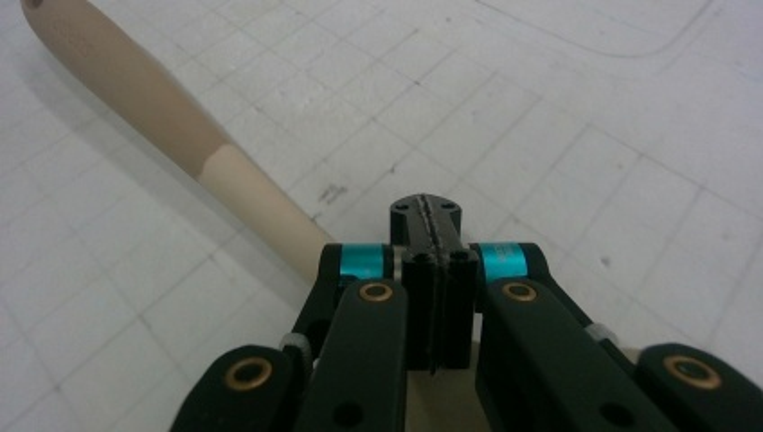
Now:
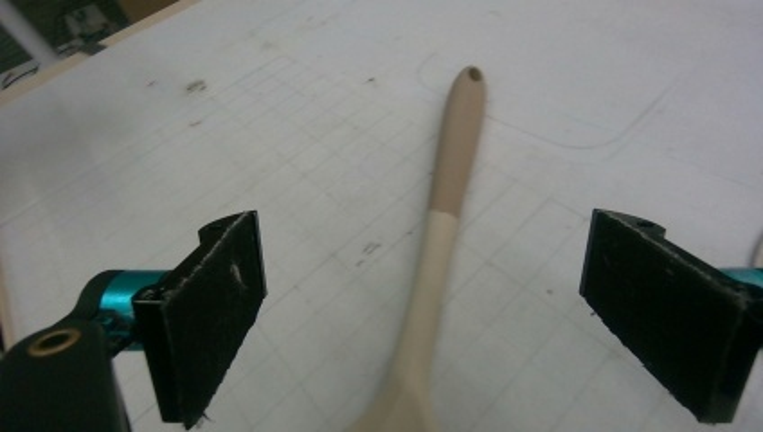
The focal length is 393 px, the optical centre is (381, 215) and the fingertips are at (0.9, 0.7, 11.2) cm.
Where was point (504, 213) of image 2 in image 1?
[528, 143]
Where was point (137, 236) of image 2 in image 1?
out of view
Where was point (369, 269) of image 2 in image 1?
[333, 226]
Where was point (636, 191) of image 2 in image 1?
[703, 118]
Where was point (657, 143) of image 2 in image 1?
[721, 54]
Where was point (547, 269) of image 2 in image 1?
[599, 224]
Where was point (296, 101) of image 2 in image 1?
out of view
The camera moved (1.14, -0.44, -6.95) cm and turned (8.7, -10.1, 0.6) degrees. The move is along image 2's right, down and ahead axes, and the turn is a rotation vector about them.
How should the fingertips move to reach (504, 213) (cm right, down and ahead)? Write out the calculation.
Match in image 1: (528, 143)
Lens distortion: small
Without the rotation = (528, 143) rotated by (-8.7, 10.1, -0.6) degrees = (610, 198)
Parallax in x = 610 - 504 = 106 px
Pixels from centre = 610 - 381 = 229 px
Depth = (focal length * move right - pixels from centre * move ahead) / parallax = (393 * 1.14 - 229 * (-6.95)) / 106 = (448.02 - (-1591.55)) / 106 = 2039.57 / 106 = 19.2 cm
Right of the camera = (x - centre x) * depth / focal length = (504 - 381) * 19.2 / 393 = 6.0 cm
Down from the camera = (y - centre y) * depth / focal length = (213 - 215) * 19.2 / 393 = -0.1 cm
Offset = (right, down, depth) - fingertips = (6.0, -0.1, 19.2) - (0.9, 0.7, 11.2) = (5.1, -0.8, 8.0) cm
Between the fingers? no
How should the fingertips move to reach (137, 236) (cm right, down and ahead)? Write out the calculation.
Match in image 1: out of view, so can't triangulate
Depth: about 23.2 cm
Right of the camera = (x - centre x) * depth / focal length = (137 - 381) * 23.2 / 393 = -14.4 cm
Down from the camera = (y - centre y) * depth / focal length = (236 - 215) * 23.2 / 393 = 1.2 cm
Offset = (right, down, depth) - fingertips = (-14.4, 1.2, 23.2) - (0.9, 0.7, 11.2) = (-15.3, 0.5, 12.0) cm
Between the fingers? no
